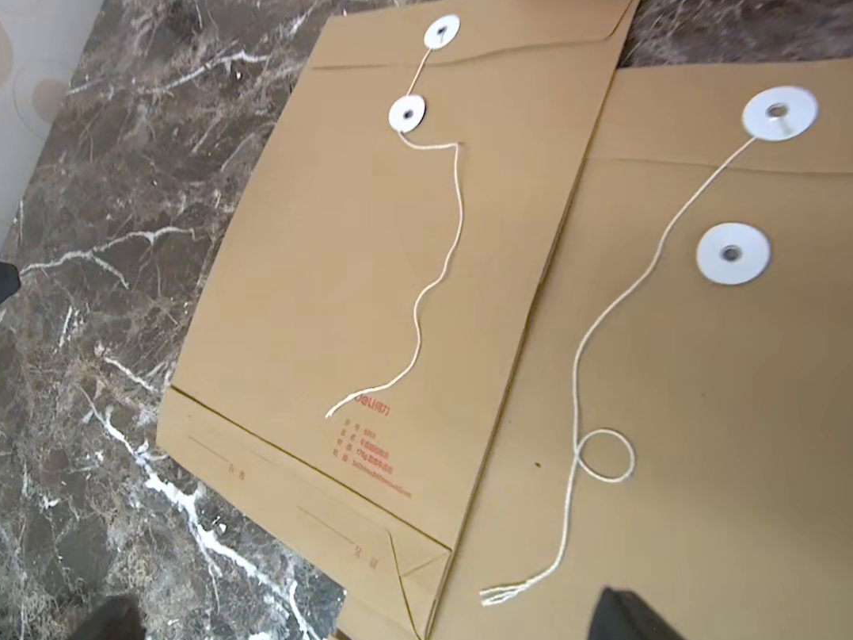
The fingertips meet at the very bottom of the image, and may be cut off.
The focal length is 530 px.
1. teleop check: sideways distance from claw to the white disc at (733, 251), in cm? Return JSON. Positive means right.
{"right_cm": 15}
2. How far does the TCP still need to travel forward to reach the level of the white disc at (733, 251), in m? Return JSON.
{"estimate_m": 0.15}
